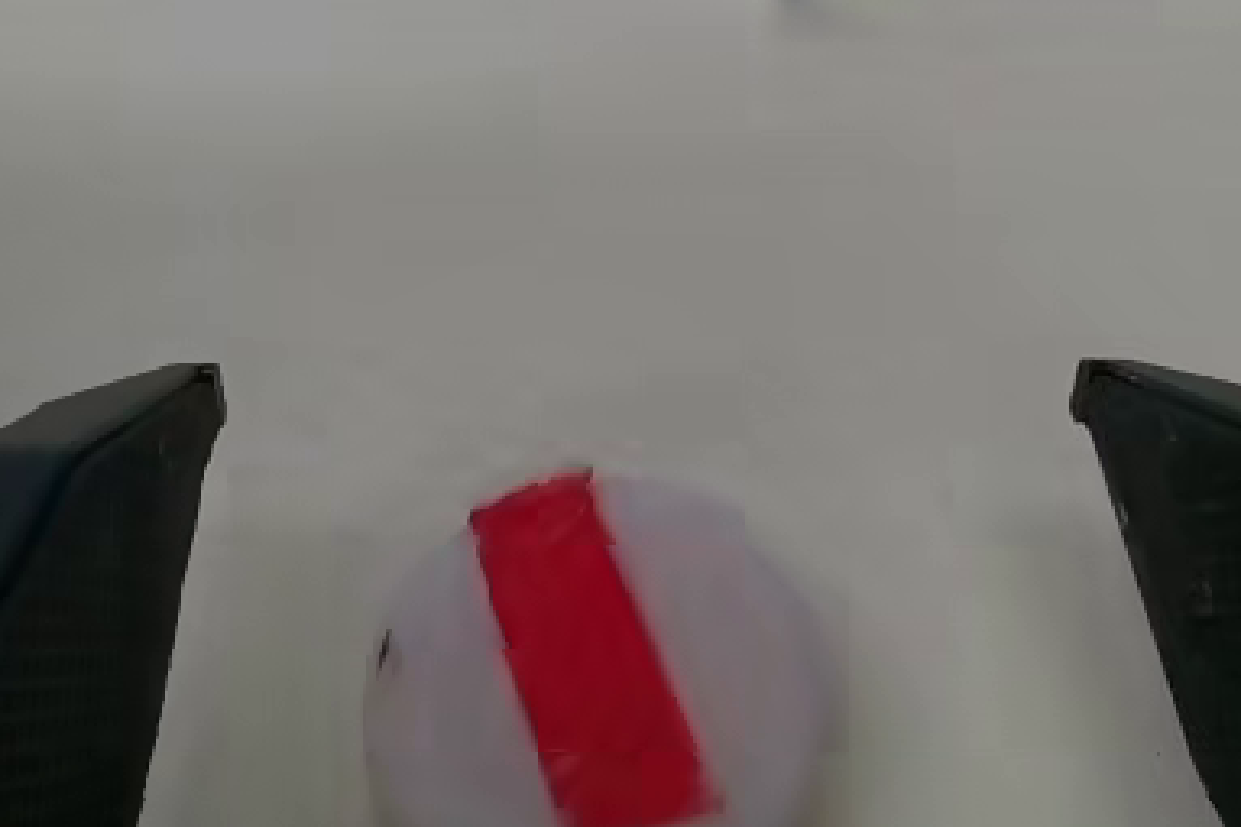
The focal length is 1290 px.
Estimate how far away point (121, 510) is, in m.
0.080
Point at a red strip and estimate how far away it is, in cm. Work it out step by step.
Location: (594, 718)
Opposite edges: (517, 685), (651, 637)
Apparent size = √((651 − 517)² + (685 − 637)²) = 142 px
Physical size ≈ 1.0 cm
Distance = focal length × physical size / apparent size = 1290 × 1.0 / 142 = 9.1 cm
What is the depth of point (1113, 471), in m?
0.097
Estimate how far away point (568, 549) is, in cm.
9.5
